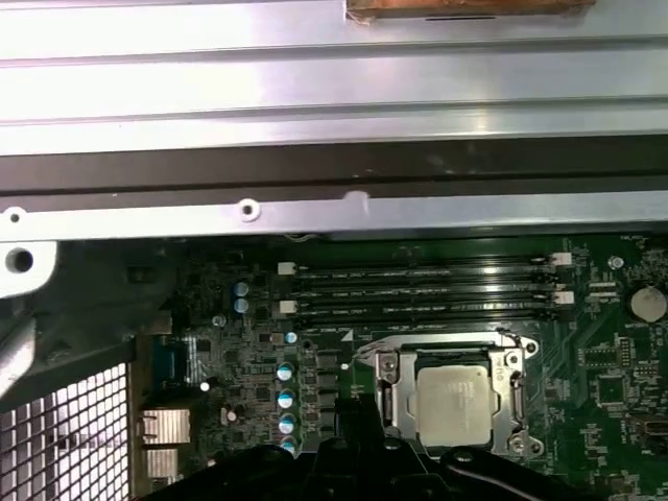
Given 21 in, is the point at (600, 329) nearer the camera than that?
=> yep
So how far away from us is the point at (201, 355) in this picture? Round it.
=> 23 cm
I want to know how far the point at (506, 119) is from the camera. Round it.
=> 27 cm
